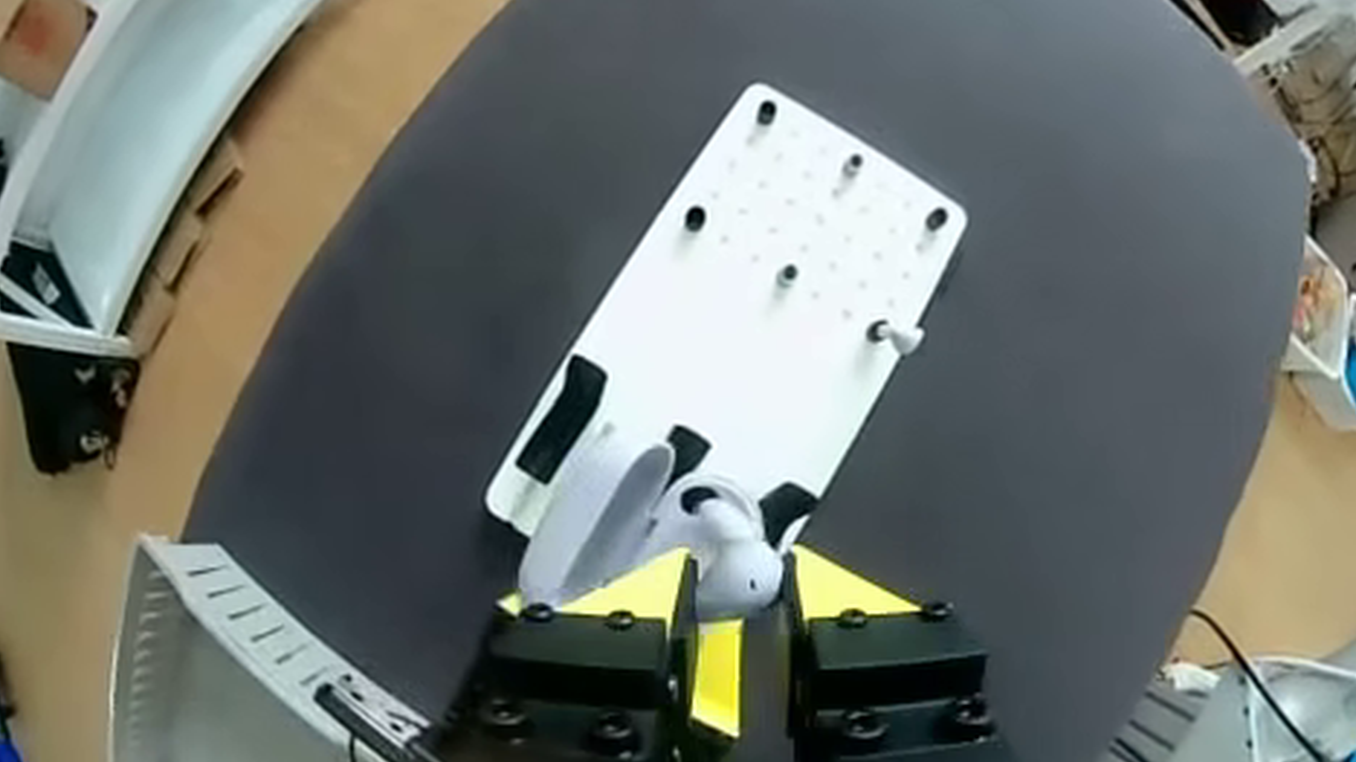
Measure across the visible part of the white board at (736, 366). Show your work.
True size ≈ 15.7 cm
Endpoints: (616, 284), (850, 444)
Apparent size = √((850 - 616)² + (444 - 284)²) = 283 px
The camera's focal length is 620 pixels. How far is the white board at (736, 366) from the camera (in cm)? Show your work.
Depth = focal length · true size / apparent size = 620 · 15.7 / 283 = 34.4 cm
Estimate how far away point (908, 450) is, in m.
0.34
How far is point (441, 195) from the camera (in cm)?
32.6
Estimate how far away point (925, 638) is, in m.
0.08
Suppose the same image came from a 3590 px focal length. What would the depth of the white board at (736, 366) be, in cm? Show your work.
Depth = focal length · true size / apparent size = 3590 · 15.7 / 283 = 199.2 cm
